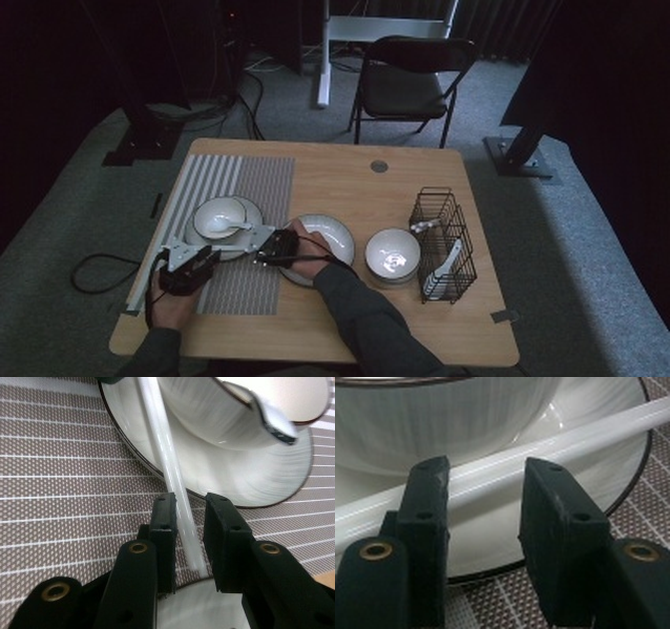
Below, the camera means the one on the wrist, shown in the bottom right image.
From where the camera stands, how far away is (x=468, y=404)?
9.1 centimetres

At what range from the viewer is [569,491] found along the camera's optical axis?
0.269 feet

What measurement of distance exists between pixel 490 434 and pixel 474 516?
37 mm

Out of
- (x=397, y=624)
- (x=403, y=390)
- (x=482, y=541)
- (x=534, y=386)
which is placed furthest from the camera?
(x=482, y=541)

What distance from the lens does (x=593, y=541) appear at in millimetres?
74

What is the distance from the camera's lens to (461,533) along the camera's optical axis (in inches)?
5.20

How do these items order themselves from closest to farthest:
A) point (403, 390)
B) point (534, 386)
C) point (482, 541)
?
point (403, 390) < point (534, 386) < point (482, 541)

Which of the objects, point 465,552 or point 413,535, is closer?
point 413,535

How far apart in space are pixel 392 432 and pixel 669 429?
14.4cm

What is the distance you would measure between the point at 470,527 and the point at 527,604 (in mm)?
31

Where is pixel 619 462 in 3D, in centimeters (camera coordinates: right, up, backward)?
(3.6, 1.3, -12.7)

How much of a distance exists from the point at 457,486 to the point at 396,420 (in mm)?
25

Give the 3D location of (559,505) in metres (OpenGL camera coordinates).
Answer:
(0.011, 0.000, -0.077)

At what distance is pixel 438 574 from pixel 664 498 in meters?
0.119

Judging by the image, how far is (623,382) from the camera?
0.163m

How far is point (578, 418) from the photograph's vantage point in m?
0.173

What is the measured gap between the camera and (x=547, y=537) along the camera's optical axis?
0.268 ft

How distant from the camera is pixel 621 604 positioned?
0.066 metres

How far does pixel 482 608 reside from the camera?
5.07 inches

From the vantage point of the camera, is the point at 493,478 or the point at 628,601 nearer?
the point at 628,601

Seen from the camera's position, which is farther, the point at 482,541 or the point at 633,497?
the point at 633,497

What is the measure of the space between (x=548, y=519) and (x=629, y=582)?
0.069 ft

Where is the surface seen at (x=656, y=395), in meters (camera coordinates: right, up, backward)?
(0.078, 0.055, -0.206)
